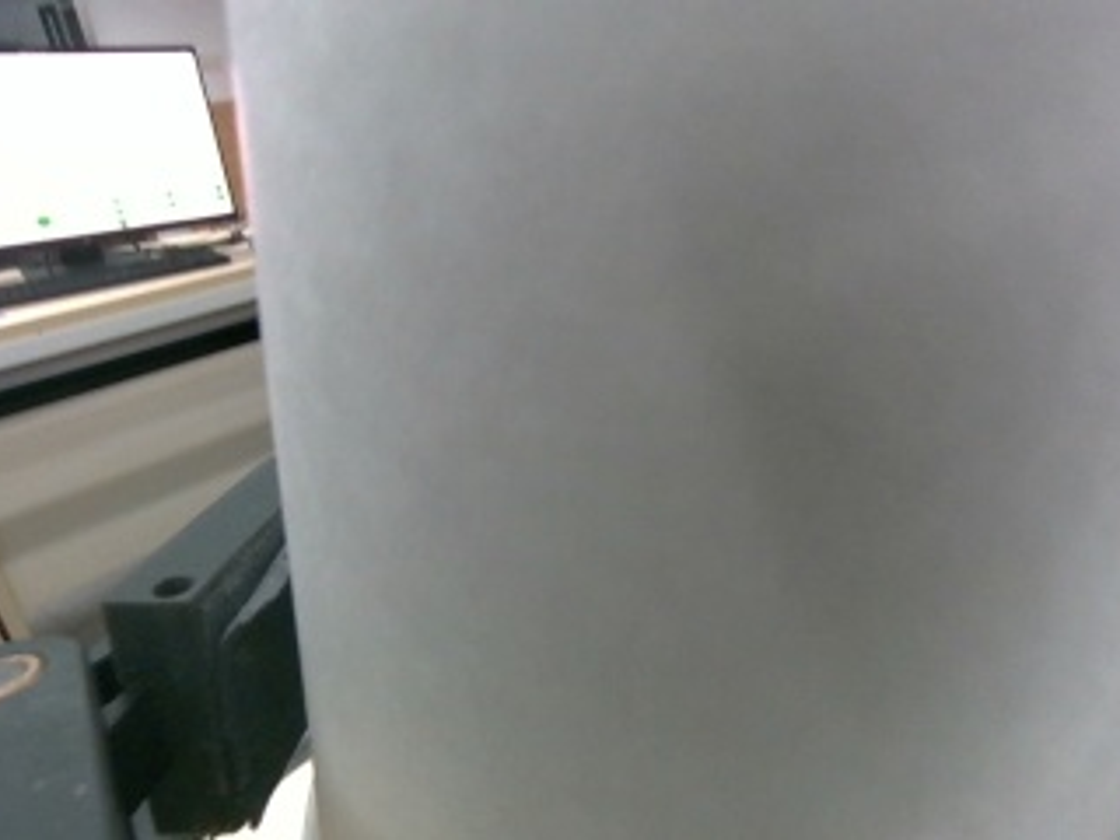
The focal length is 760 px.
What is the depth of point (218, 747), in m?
0.068
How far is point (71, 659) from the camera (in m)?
0.063
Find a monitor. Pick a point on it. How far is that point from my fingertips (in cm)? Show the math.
Where the fingertips would meet: pixel (678, 470), depth ≈ 11.4 cm
Monitor: pixel (36, 148), depth ≈ 141.5 cm
Ahead = object depth - fingertip depth = 141.5 - 11.4 = 130.1 cm
Right of the fingertips ≈ -109.3 cm
Down from the fingertips ≈ -51.9 cm
Straight-line distance = √(ahead² + right² + down²) = √(130.1² + (-109.3)² + (-51.9)²) = 177.7 cm
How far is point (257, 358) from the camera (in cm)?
158.6
